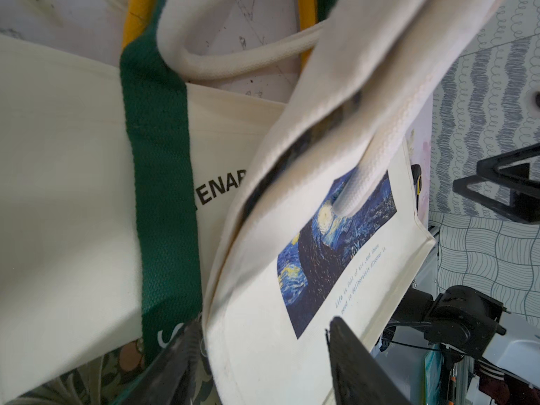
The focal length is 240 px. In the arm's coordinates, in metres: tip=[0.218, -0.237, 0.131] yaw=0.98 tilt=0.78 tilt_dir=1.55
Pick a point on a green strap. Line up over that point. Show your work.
Green strap: pixel (158, 177)
Spot straight below the gripper: (190, 275)
Error right in the picture ≈ -0.016 m
Error up in the picture ≈ 0.059 m
Picture right, in the arm's axes = (cos(yaw), sin(yaw)) = (cos(0.98), sin(0.98)) = (0.557, 0.830)
Picture up, in the arm's axes = (-sin(yaw), cos(yaw)) = (-0.830, 0.557)
Move = error right * picture right + error up * picture up = -0.016 * (0.557, 0.830) + 0.059 * (-0.830, 0.557) = (-0.058, 0.020) m
Target = tip + move = (0.218, -0.237) + (-0.058, 0.020) = (0.160, -0.217) m
Distance to move = sqrt((-0.058)^2 + 0.020^2) = 0.061 m
Already lined up (within 0.02 m)? 0.061 >= 0.02, so no
